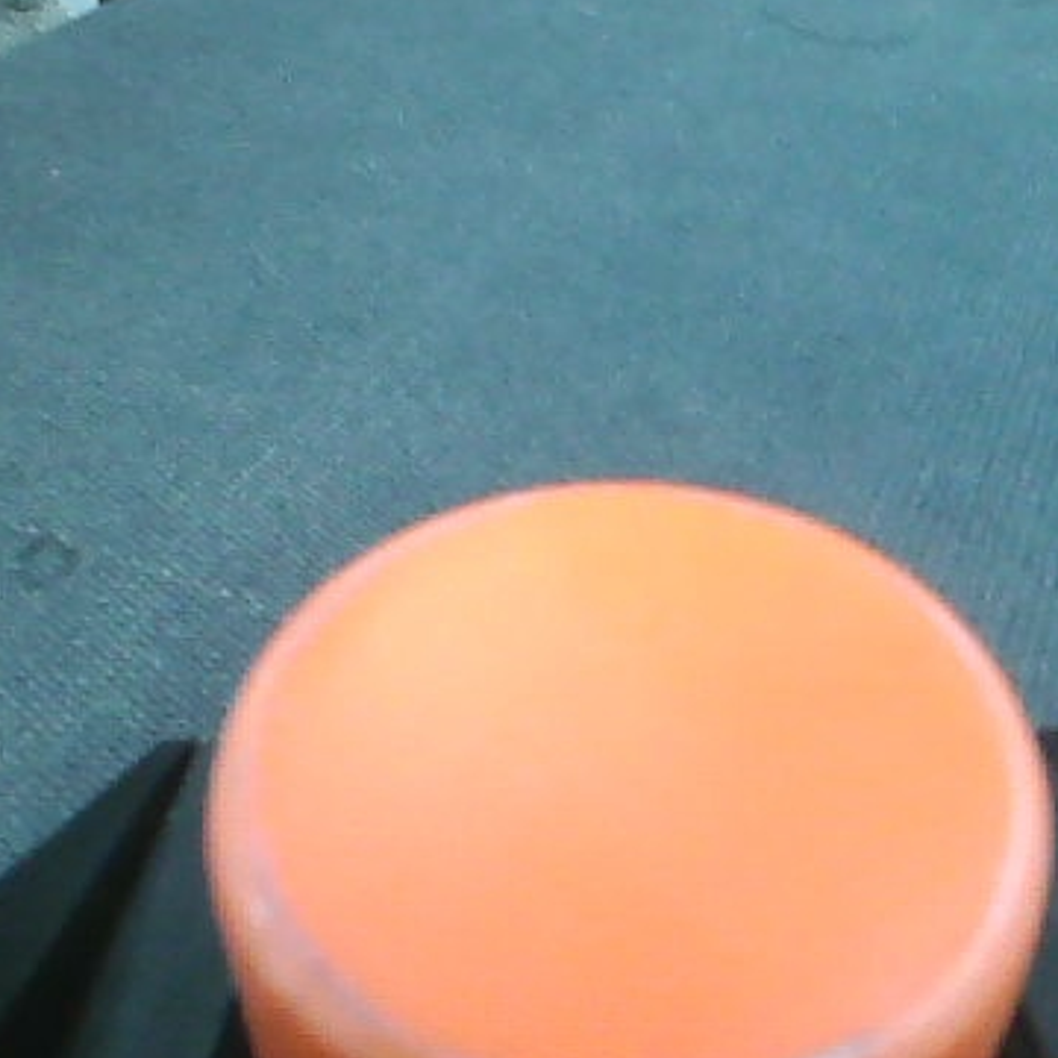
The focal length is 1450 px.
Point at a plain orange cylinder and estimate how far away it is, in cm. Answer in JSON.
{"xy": [630, 806], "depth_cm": 7.5}
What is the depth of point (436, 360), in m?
0.276
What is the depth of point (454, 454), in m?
0.255
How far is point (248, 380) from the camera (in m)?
0.265
